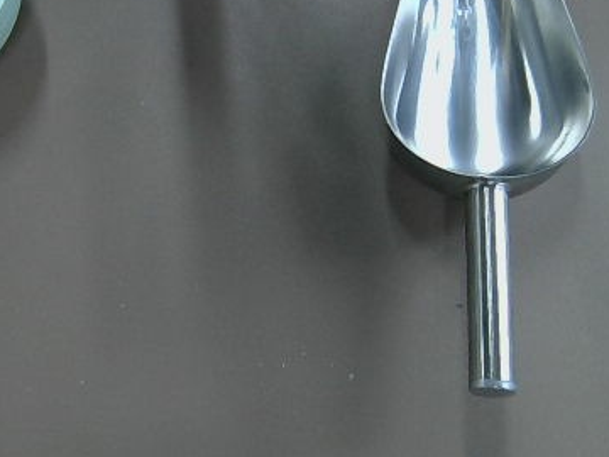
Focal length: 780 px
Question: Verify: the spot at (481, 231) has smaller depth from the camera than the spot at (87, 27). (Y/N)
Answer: Y

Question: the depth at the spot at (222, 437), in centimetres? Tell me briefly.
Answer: 37.4 cm.

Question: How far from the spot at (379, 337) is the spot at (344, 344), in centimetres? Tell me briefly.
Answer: roughly 1.8 cm

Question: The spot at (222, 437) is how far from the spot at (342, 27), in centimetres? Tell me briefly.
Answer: I'd say 22.8 cm.

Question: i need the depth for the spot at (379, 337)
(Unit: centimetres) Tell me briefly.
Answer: The camera is 38.8 cm from the spot at (379, 337).

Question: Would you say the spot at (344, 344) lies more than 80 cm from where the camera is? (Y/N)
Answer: N

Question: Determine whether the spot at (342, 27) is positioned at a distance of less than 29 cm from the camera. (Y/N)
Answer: N

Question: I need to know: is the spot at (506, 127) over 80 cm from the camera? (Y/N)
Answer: N

